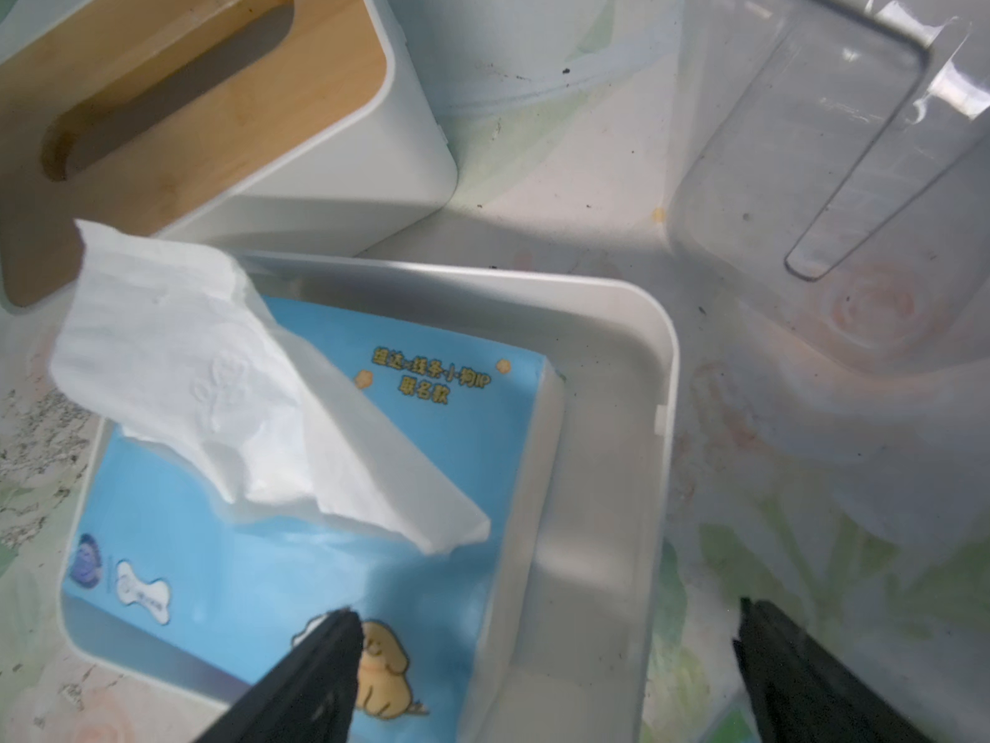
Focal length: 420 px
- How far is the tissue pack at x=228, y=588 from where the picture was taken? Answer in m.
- 0.116m.
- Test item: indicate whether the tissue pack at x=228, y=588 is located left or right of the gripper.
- Left for the tissue pack at x=228, y=588.
